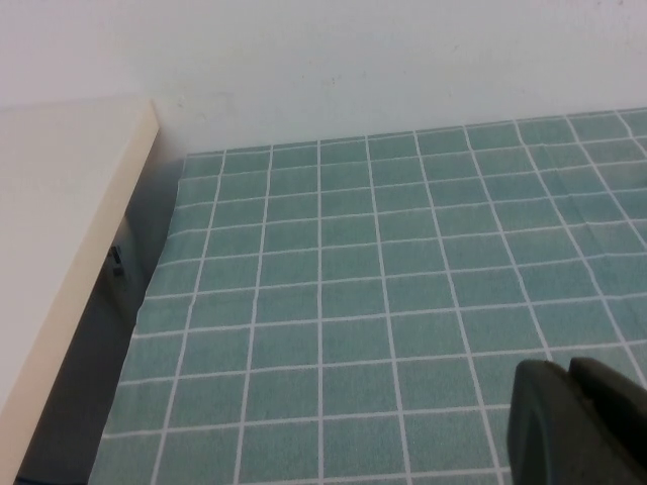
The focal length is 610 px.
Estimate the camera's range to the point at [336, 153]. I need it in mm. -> 599
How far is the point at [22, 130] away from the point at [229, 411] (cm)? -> 36.6
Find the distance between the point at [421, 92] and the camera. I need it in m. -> 0.594
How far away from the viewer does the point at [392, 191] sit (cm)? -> 53.8
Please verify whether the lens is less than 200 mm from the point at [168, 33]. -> no
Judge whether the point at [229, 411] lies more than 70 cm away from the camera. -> no
